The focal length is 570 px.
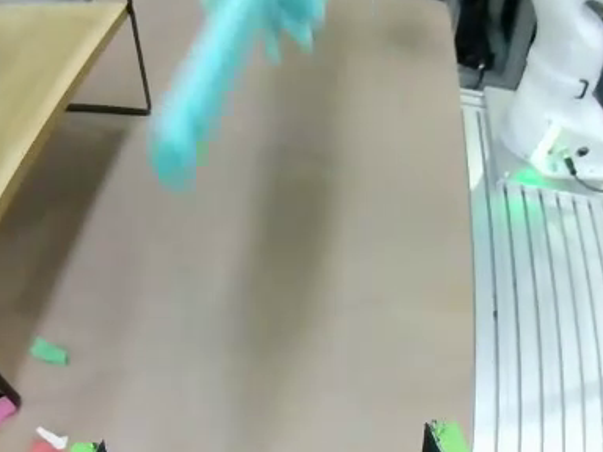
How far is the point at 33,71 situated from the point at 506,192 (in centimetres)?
68.1

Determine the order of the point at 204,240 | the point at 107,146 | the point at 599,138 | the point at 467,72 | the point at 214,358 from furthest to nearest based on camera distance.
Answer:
1. the point at 467,72
2. the point at 599,138
3. the point at 107,146
4. the point at 204,240
5. the point at 214,358

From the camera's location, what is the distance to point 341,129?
0.695 metres

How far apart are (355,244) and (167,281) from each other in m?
0.194

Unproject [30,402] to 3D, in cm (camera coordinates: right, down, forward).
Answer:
(-23.9, 15.6, 44.8)

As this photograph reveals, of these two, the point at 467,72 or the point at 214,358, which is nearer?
the point at 214,358

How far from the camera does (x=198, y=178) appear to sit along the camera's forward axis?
0.630 meters

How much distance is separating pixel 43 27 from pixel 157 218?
24.7 cm

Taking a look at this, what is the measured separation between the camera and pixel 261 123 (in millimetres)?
695

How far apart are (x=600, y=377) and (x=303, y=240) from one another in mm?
433

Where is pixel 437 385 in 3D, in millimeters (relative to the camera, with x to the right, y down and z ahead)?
(124, 140, 488)

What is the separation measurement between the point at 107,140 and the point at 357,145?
303mm

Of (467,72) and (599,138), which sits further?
(467,72)

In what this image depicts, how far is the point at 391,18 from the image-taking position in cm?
88.4

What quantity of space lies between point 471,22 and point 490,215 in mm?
1790

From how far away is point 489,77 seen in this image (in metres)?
2.155

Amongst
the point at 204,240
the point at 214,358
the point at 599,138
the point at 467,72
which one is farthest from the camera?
the point at 467,72

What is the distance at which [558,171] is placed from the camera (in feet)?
2.802

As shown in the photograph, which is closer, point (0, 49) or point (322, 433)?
point (322, 433)

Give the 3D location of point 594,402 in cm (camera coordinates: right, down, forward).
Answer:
(37.6, 21.0, 63.1)

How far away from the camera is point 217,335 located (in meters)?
0.507

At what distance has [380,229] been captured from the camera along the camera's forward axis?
0.597 m

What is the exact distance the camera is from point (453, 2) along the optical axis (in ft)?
6.182
